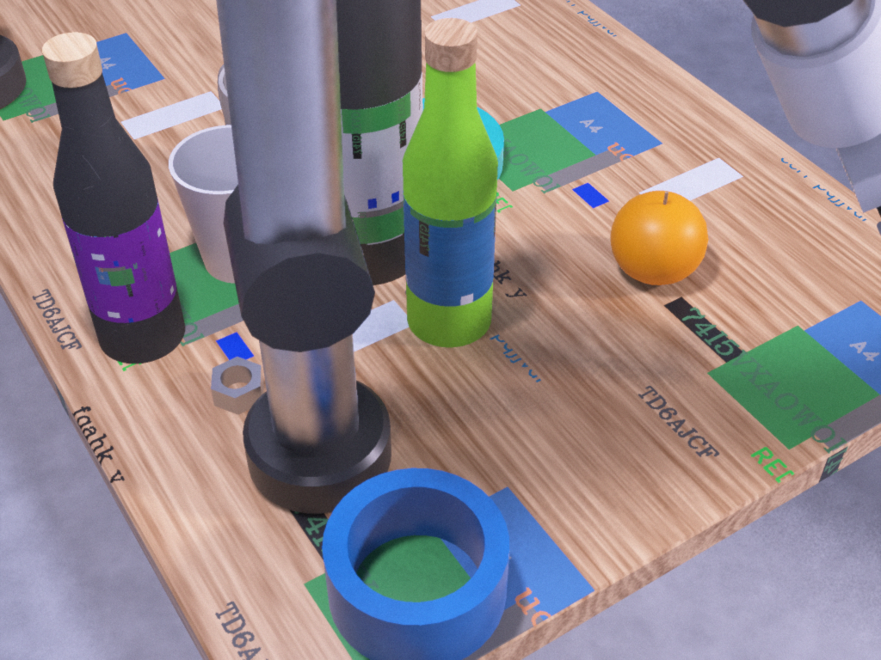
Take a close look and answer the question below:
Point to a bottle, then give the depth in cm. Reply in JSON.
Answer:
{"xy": [450, 197], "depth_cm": 74.0}

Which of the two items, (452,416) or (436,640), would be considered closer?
(436,640)

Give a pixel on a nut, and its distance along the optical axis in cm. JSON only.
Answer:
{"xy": [231, 376], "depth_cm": 80.7}

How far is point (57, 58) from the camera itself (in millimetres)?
672

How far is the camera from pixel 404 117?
0.79 m

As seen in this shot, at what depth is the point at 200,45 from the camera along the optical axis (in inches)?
43.32

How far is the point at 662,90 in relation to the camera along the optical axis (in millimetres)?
1051

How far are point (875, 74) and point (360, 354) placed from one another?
15.32 inches

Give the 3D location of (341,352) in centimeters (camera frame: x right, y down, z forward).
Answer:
(-5.5, 1.3, 67.4)

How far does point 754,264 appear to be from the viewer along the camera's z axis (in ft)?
2.94

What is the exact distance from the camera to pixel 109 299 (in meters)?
0.78

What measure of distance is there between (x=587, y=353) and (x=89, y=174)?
0.35 m

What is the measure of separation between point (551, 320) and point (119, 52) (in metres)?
0.50

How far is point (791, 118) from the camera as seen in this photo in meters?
0.62

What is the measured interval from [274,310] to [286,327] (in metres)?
0.01

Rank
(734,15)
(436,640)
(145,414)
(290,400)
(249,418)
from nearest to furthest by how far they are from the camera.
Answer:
1. (436,640)
2. (290,400)
3. (249,418)
4. (145,414)
5. (734,15)

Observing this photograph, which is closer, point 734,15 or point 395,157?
point 395,157

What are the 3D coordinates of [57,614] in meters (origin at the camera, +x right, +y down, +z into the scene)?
(-0.435, 0.323, 1.373)

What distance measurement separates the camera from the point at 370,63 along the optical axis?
74.6 cm
